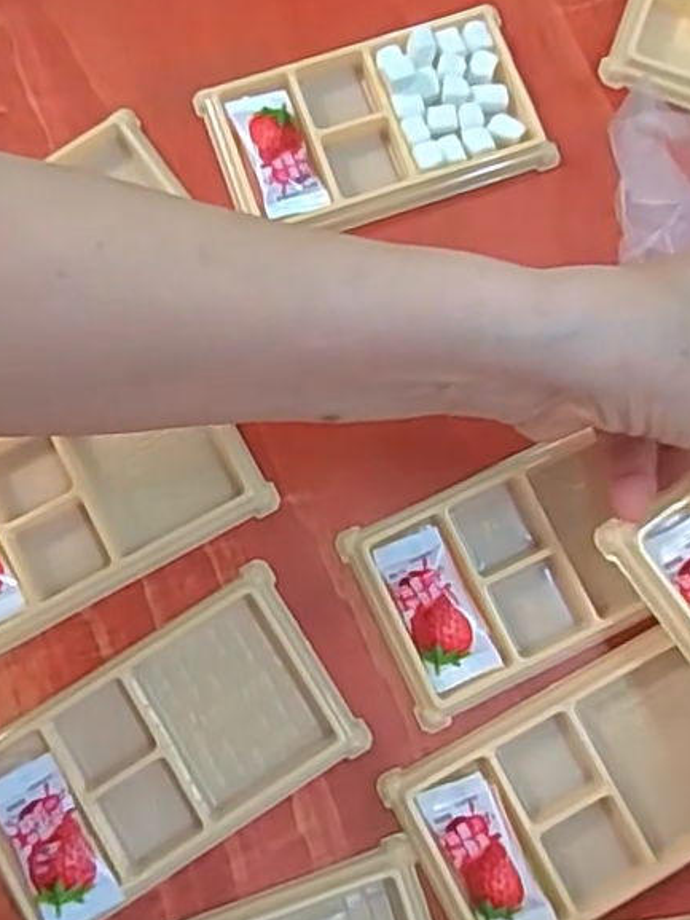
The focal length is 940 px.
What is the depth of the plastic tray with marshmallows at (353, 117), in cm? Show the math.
Opposite edges: (224, 179), (526, 87)
Real size ≈ 13.5 cm
Size in pixels = √((526 − 224)² + (179 − 87)²) = 316 px
Distance = focal length × real size ÷ size in pixels = 940 × 13.5 ÷ 316 = 40.2 cm
